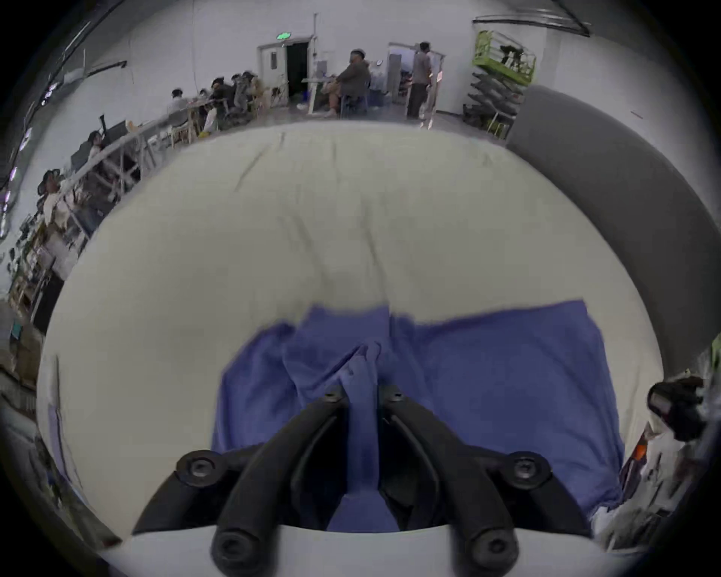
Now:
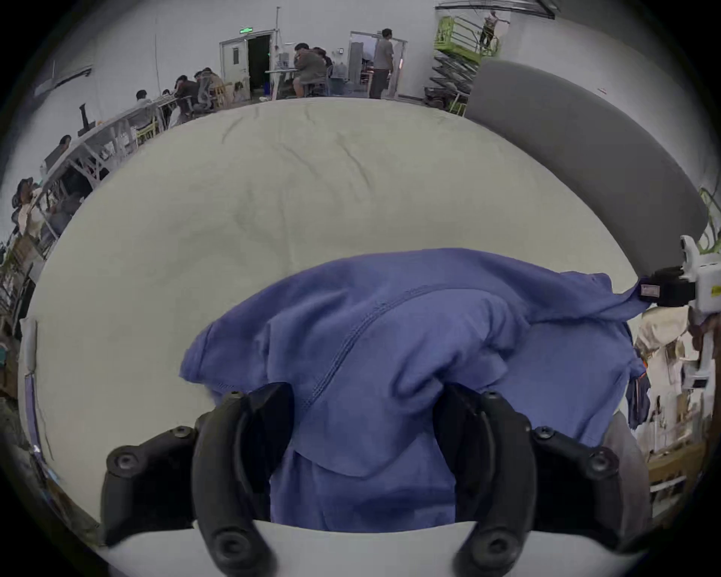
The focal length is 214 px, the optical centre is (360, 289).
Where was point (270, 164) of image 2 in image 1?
[275, 261]
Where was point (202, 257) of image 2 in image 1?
[208, 407]
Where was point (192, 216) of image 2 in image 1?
[192, 338]
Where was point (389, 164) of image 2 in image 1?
[415, 268]
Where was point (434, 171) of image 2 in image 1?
[468, 276]
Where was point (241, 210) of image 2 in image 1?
[240, 349]
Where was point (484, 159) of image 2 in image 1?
[526, 229]
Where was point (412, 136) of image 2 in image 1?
[448, 199]
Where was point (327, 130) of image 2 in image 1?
[349, 191]
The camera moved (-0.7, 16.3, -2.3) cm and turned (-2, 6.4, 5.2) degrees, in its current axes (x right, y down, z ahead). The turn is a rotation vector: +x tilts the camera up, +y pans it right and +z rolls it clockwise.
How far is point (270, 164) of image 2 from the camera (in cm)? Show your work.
In image 1: (275, 261)
Lens distortion: too large to triangulate
Estimated depth: about 28.3 cm
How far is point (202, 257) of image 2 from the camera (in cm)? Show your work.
In image 1: (208, 407)
Lens distortion: too large to triangulate
Estimated depth: about 17.2 cm
